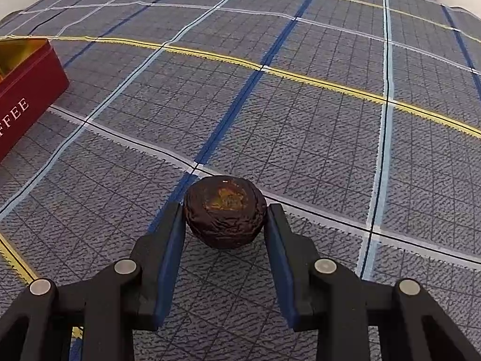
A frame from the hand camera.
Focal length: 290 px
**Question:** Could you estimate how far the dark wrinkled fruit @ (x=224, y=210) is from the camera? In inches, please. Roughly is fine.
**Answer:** 4 inches.

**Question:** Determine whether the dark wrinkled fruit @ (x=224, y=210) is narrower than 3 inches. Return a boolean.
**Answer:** True

